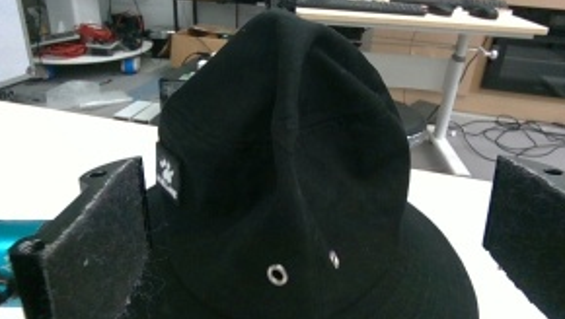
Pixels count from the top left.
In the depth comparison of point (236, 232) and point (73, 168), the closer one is point (236, 232).
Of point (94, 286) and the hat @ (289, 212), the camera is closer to point (94, 286).
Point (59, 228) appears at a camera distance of 6.8 cm.
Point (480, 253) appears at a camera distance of 31.4 cm.
